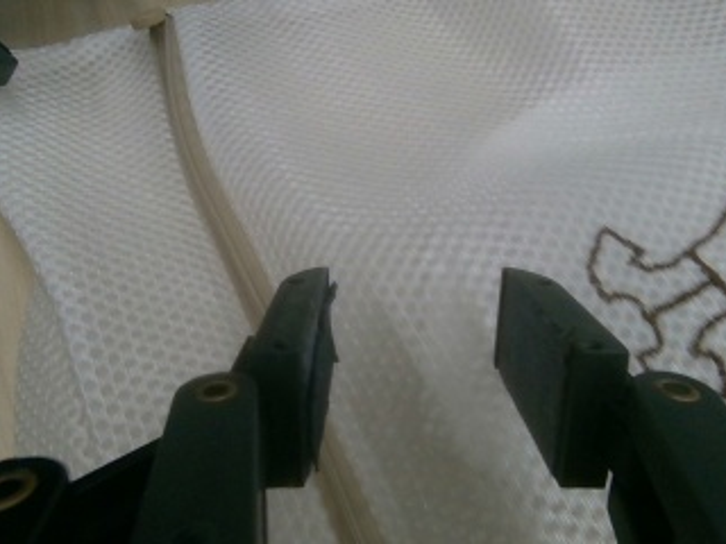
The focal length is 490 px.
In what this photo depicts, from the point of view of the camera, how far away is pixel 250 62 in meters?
0.195

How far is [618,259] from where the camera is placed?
0.490 ft

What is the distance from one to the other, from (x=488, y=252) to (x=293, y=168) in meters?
0.075

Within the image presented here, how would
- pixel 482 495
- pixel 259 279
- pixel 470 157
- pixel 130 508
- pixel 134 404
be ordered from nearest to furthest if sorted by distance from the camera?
pixel 130 508 → pixel 482 495 → pixel 134 404 → pixel 259 279 → pixel 470 157

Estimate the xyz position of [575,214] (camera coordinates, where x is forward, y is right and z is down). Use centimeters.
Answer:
(15.6, 6.8, -1.9)

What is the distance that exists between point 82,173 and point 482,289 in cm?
14.0

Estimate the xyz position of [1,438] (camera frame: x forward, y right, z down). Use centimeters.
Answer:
(13.7, -10.1, 4.7)

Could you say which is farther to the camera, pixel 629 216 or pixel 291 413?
pixel 629 216

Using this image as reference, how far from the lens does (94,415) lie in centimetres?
12.3

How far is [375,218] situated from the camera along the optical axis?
0.162 m

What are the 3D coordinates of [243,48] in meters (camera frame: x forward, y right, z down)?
(0.198, -0.048, -0.090)

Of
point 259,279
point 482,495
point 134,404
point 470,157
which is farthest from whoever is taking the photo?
point 470,157

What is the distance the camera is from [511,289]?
96mm

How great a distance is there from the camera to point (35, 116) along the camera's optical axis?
0.180 metres

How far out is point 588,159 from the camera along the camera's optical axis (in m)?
0.170

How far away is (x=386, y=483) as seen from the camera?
128 millimetres

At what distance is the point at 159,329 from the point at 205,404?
90mm

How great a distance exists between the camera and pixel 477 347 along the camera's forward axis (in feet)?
0.396

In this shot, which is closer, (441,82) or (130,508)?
(130,508)

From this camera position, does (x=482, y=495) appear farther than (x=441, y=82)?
No

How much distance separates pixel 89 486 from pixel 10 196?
5.72 inches

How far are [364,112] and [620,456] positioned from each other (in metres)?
0.151

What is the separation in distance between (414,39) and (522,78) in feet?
0.154
